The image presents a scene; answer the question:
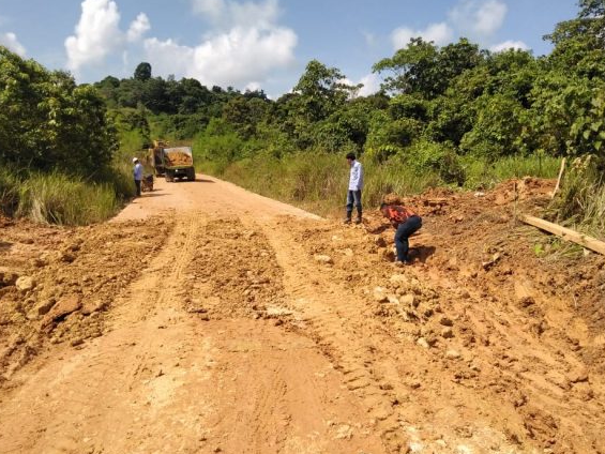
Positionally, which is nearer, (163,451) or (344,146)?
(163,451)

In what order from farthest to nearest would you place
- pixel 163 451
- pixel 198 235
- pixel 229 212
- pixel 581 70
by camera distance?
pixel 581 70 > pixel 229 212 > pixel 198 235 > pixel 163 451

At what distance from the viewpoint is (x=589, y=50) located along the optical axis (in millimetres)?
17555

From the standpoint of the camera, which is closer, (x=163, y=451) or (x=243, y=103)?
(x=163, y=451)

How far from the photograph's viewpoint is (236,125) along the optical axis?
42375 millimetres

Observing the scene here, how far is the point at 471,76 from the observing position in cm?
1936

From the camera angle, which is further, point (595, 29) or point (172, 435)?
point (595, 29)

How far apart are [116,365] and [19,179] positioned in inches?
383

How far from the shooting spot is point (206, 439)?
10.5 ft

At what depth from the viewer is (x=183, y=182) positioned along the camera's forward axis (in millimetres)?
26462

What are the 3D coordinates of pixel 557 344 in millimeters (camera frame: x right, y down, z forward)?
(2639, 1215, 4974)

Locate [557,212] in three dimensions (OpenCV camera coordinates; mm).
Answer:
(3697, -209, 6997)

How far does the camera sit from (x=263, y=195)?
1944cm

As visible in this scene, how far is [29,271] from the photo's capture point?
6.68 metres

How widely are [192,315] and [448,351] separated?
2705 mm

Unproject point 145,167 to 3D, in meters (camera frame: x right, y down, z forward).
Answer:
(-10.67, -4.03, 32.29)

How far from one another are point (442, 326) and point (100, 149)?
1540cm

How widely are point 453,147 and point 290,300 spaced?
13.3 m

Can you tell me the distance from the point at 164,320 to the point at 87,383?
4.10ft

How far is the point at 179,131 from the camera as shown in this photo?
5335cm

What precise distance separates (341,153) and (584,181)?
10.7 metres

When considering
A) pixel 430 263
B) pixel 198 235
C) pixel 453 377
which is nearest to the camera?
pixel 453 377

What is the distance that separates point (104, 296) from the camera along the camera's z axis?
227 inches
